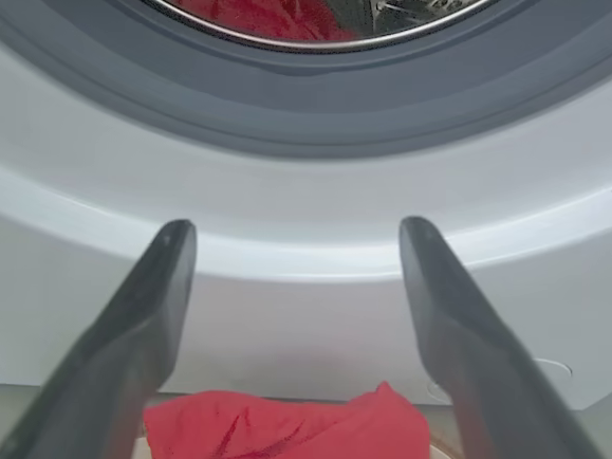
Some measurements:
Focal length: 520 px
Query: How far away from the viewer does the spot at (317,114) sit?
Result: Roughly 24.3 cm.
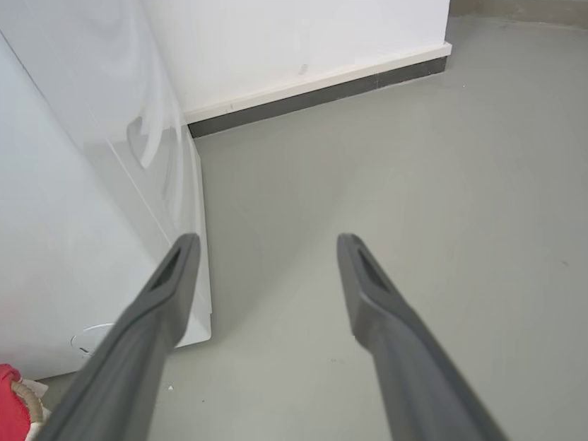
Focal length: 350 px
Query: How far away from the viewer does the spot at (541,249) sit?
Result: Roughly 55.2 cm.
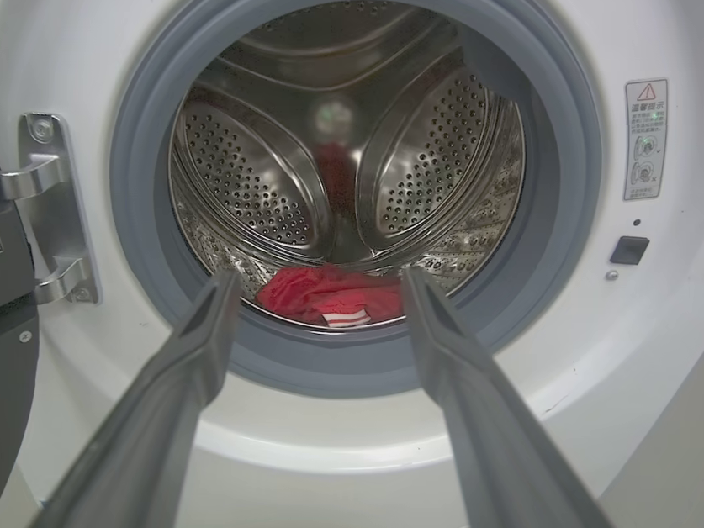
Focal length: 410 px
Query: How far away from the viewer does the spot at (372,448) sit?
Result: Roughly 41.2 cm.
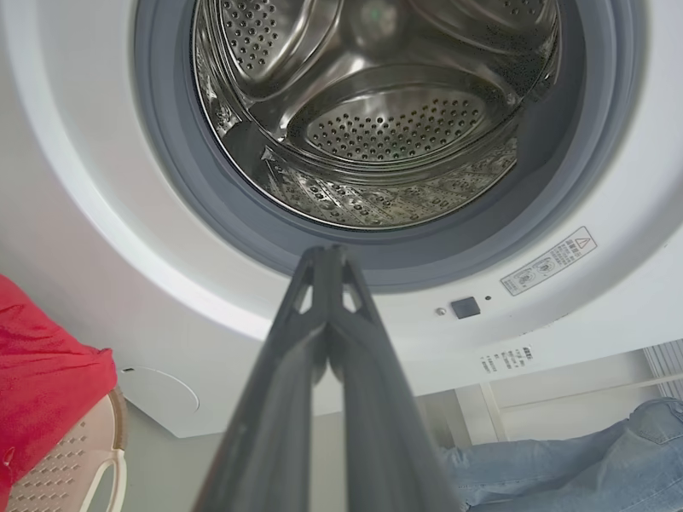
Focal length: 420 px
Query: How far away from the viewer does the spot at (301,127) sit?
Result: Roughly 72.2 cm.
